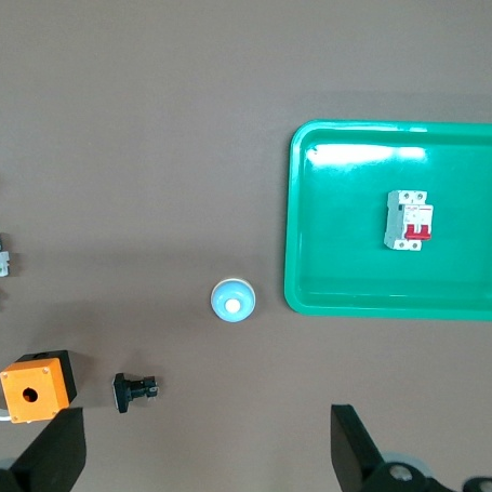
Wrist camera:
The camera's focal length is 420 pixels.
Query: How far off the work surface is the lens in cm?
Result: 59.6 cm
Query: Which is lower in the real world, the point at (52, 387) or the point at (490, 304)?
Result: the point at (490, 304)
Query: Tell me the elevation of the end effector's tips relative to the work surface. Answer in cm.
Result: 44.5 cm
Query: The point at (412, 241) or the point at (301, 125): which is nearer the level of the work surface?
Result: the point at (301, 125)
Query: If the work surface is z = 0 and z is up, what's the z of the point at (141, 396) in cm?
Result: 1.8 cm
